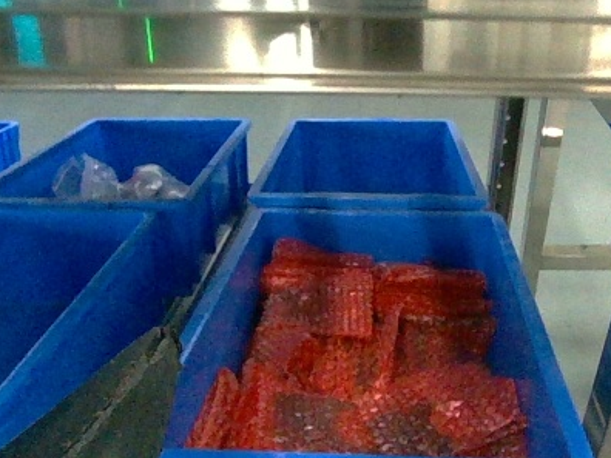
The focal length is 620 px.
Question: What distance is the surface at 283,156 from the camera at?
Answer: Approximately 1.110 m.

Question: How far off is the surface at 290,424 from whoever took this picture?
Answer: It's 0.579 m away.

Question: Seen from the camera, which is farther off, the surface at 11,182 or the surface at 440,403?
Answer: The surface at 11,182, it's more distant.

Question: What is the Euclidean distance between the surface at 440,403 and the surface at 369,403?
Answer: Around 0.072 m.

